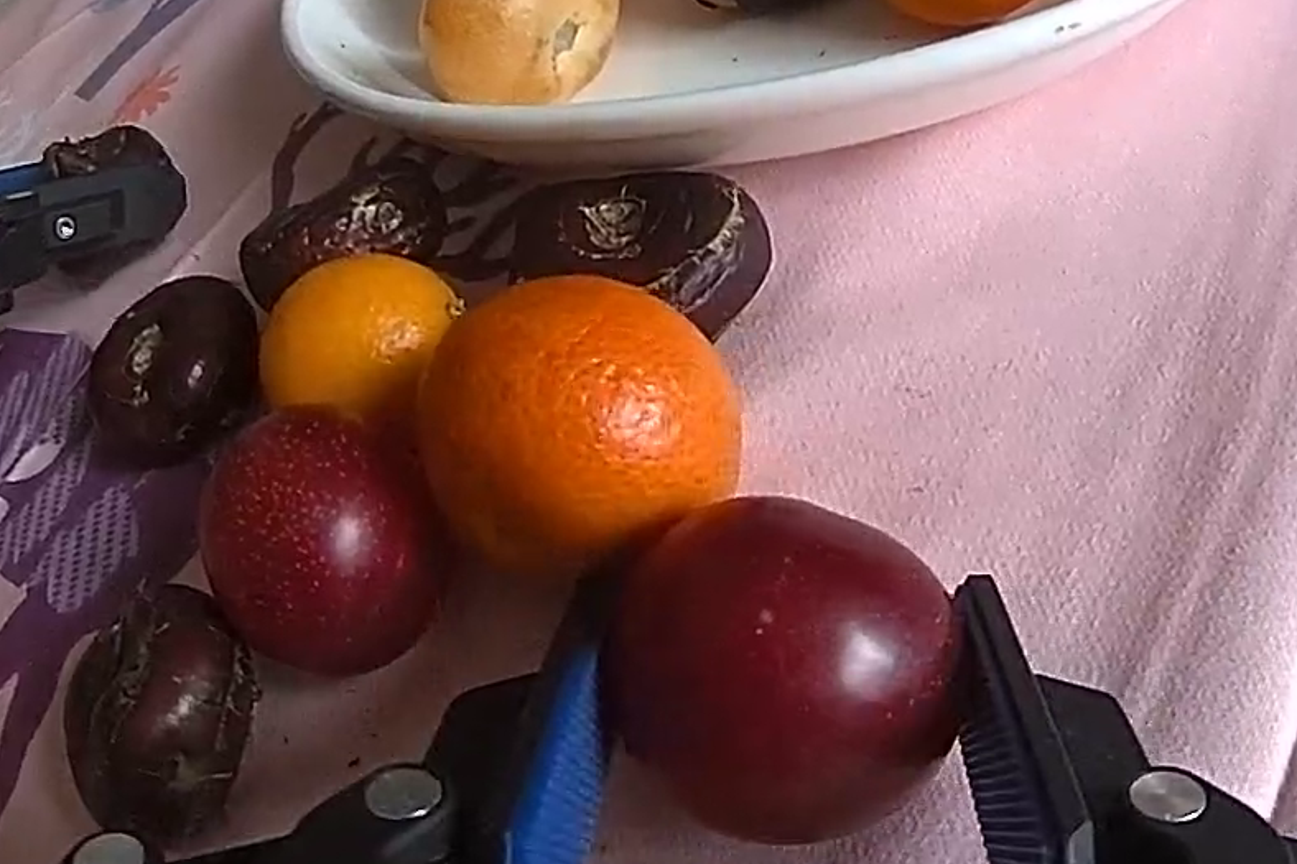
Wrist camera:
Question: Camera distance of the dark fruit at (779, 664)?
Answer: ~9.4 centimeters

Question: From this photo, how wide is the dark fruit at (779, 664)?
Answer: ~3.7 centimeters

